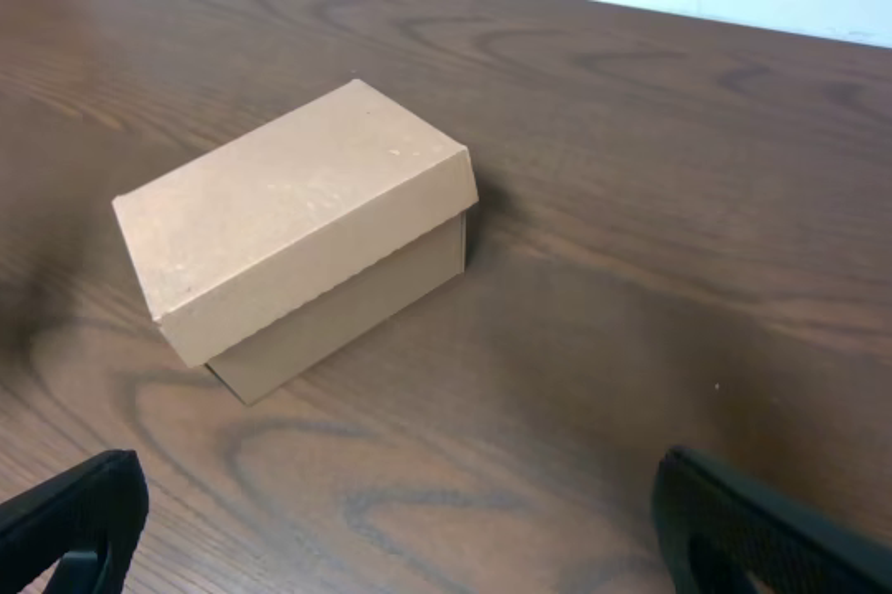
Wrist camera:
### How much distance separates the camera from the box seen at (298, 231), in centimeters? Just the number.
29.0

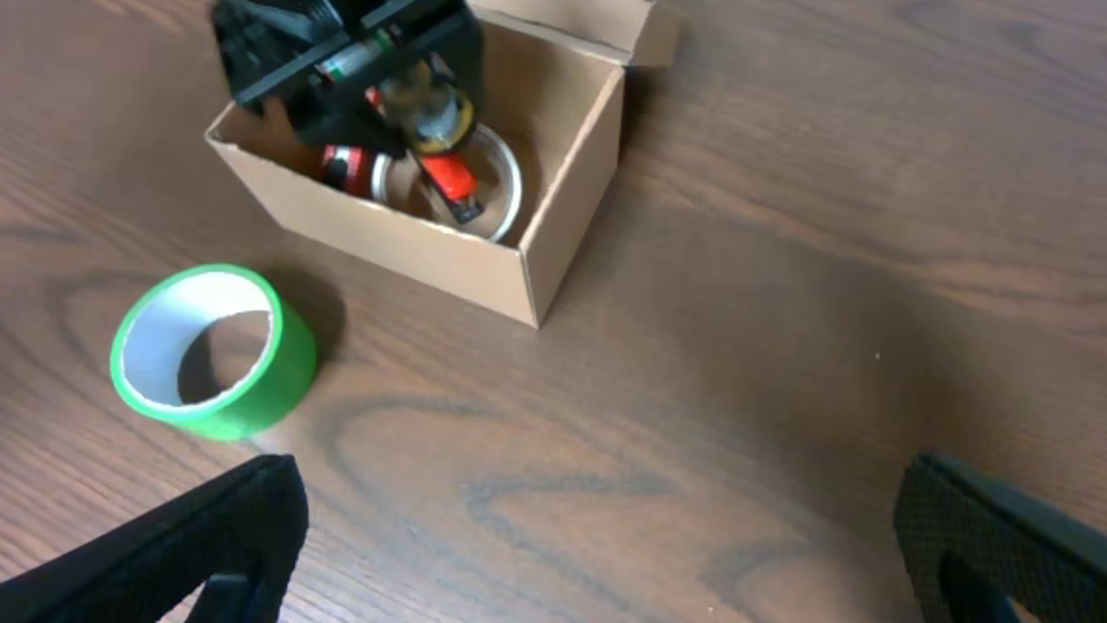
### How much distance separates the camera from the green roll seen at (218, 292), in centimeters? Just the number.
36.9

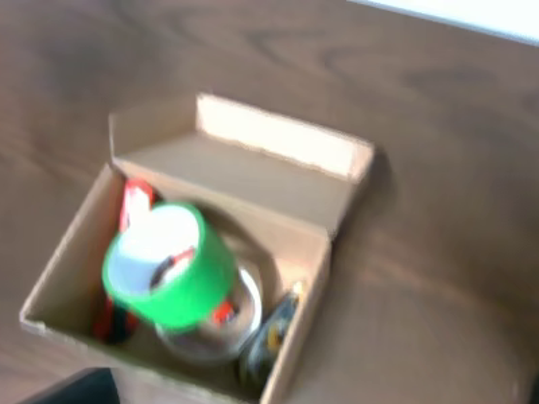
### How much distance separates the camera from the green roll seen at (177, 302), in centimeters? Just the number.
31.4

